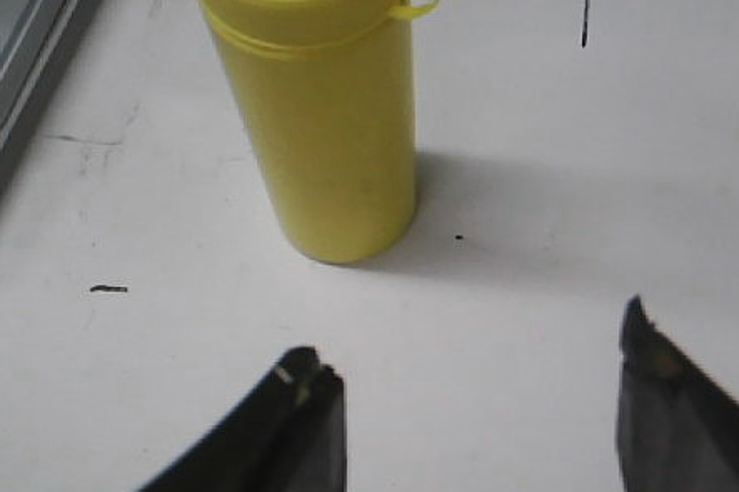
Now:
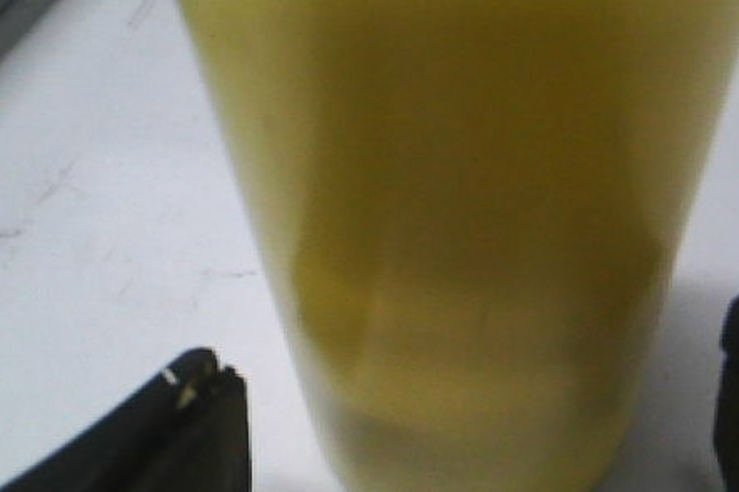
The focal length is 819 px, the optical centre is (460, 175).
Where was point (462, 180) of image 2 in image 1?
[320, 146]
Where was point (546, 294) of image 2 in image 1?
[353, 173]
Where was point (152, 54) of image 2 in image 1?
[167, 34]
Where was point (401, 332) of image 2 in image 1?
[308, 187]
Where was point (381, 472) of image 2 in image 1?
[307, 238]
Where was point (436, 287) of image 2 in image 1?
[317, 173]
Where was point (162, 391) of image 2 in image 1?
on the gripper
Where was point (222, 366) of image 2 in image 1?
on the gripper
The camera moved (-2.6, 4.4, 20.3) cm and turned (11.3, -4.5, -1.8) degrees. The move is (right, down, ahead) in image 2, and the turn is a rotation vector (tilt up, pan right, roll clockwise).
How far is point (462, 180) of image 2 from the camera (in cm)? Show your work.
Match in image 1: (320, 146)
Lens distortion: small
Without the rotation = (320, 146) rotated by (-11.3, 4.5, 1.8) degrees = (383, 305)
Parallax in y = 305 - 180 = 125 px
Pixels from centre = 305 - 175 = 130 px
Depth = (focal length * move down - pixels from centre * move ahead) / parallax = (819 * 4.4 - 130 * 20.3) / 125 = (3603.6 - 2639) / 125 = 964.6 / 125 = 7.7 cm
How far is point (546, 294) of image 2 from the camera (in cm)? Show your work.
Match in image 1: (353, 173)
Lens distortion: small
Without the rotation = (353, 173) rotated by (-11.3, 4.5, 1.8) degrees = (414, 334)
Parallax in x = 414 - 546 = -132 px
Pixels from centre = 414 - 460 = -46 px
Depth = (focal length * move right - pixels from centre * move ahead) / parallax = (819 * (-2.6) - (-46) * 20.3) / (-132) = (-2129.4 - (-933.8)) / (-132) = -1195.6 / (-132) = 9.1 cm
